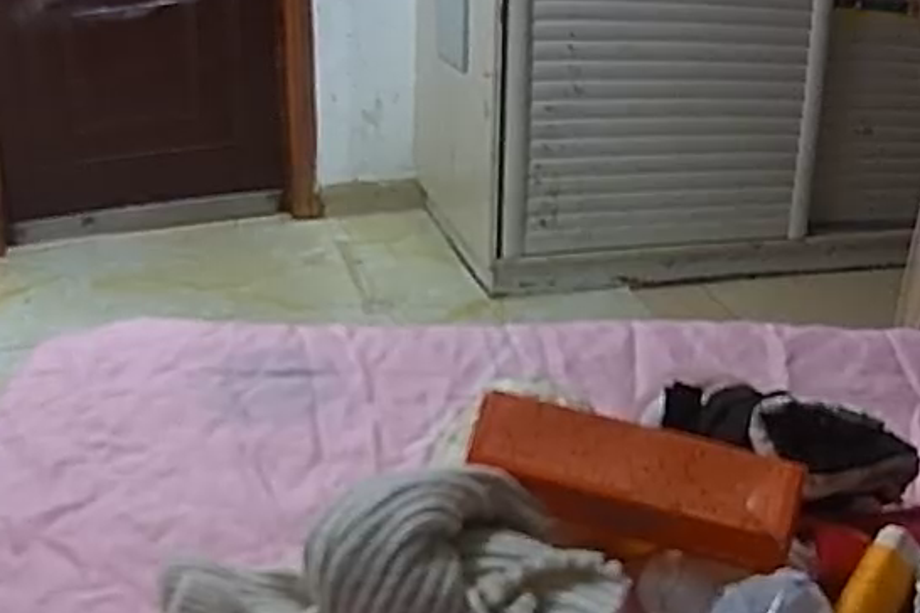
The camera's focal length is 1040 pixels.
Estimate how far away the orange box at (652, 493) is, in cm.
27.8
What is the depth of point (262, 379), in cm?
40.4
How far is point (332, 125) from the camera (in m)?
2.584
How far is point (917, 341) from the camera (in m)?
0.427
